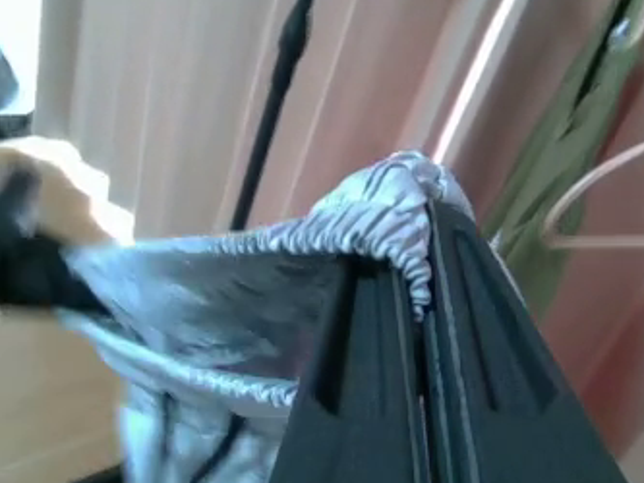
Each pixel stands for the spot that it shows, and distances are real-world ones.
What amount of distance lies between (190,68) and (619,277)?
2.316 ft

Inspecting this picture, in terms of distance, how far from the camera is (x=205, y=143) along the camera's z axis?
103.9 cm

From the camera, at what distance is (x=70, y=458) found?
1.05m

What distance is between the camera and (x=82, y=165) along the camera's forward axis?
4.391 ft

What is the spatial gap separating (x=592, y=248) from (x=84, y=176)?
3.488 feet

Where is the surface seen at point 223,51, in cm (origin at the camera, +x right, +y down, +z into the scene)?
(-14.3, -28.1, 93.8)

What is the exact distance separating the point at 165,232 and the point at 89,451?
0.40 m

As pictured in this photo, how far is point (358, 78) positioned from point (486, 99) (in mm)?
177

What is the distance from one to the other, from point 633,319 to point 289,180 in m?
0.51

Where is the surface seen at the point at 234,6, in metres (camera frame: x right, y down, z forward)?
(-0.120, -0.330, 0.893)

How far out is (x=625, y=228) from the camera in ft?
2.01

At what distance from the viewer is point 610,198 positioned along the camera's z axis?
614mm

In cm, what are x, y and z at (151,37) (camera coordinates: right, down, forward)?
(-27.5, -33.2, 104.3)

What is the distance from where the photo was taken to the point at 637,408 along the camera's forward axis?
2.171ft

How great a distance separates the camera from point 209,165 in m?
1.05

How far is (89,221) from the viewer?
1412 millimetres

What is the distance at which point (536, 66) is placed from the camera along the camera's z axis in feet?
2.05

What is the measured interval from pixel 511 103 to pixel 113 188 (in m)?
0.88
